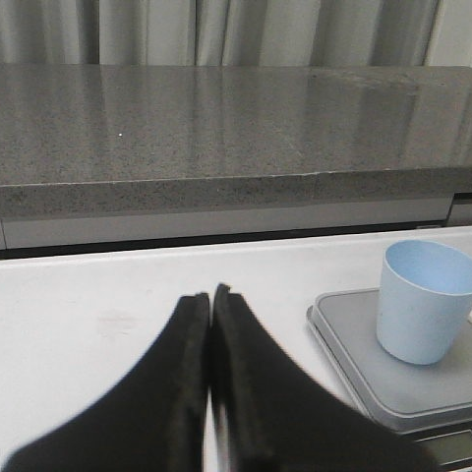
Q: Nudging the cup so it sits further from the image's vertical centre line means moving it which way, left or right?
A: right
Q: Is the pixel column number of the cup higher than that of the image's centre column?
A: yes
